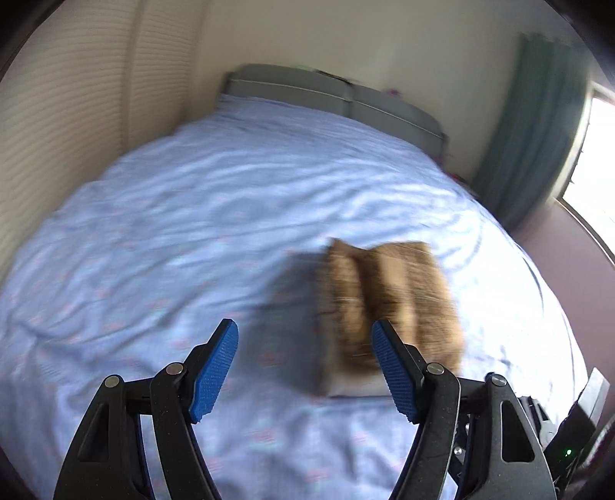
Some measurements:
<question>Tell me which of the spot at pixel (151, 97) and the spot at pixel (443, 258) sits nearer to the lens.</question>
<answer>The spot at pixel (443, 258)</answer>
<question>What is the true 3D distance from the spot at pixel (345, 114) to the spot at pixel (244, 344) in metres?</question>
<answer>1.761m</answer>
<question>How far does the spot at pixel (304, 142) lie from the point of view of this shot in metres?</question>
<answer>0.878m</answer>
